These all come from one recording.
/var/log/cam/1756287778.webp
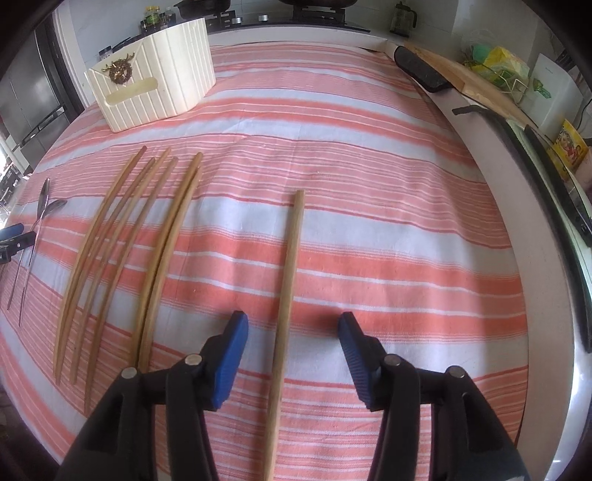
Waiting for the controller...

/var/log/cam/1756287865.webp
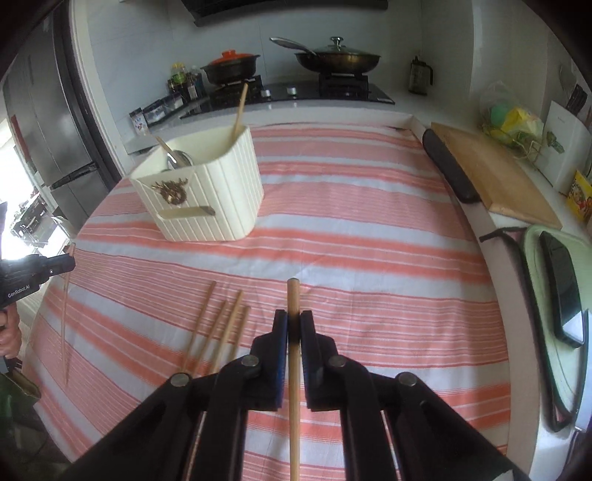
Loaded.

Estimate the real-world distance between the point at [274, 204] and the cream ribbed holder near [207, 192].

12.7 cm.

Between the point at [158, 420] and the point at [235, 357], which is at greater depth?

The point at [235, 357].

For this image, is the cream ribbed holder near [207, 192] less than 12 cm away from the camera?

No.

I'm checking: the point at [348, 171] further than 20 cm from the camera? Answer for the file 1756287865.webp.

Yes.

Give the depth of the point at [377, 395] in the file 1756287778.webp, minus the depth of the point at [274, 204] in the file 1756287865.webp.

-28.1 cm.

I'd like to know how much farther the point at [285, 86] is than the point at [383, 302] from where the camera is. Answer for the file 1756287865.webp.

52.8 cm.

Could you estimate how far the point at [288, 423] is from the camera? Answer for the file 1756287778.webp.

9.7 cm.

